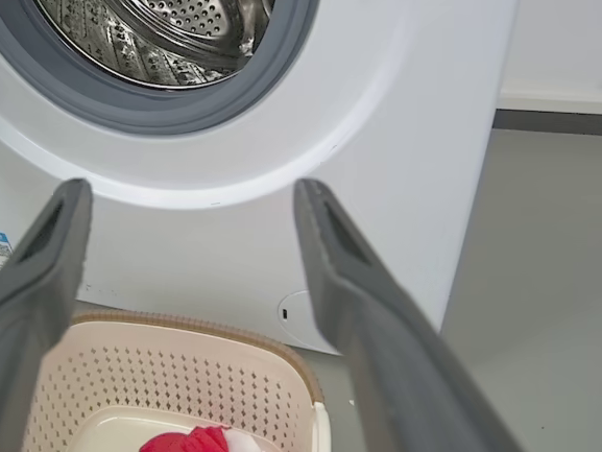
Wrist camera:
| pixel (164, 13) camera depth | 788 mm |
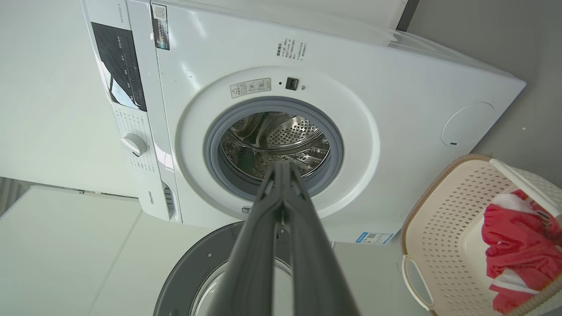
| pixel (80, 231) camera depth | 1244 mm |
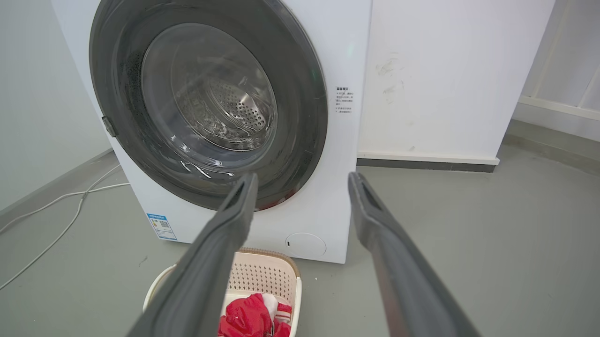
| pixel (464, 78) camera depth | 881 mm |
